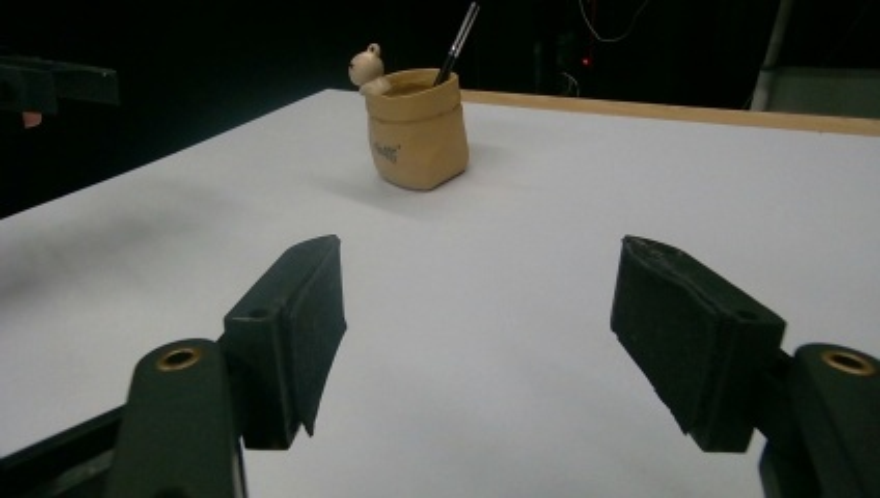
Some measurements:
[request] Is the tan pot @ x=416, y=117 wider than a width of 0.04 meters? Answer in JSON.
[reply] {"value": true}
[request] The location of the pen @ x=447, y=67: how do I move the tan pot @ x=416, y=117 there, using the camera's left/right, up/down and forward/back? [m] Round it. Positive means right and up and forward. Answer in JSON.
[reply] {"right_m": 0.02, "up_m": 0.04, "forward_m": 0.02}
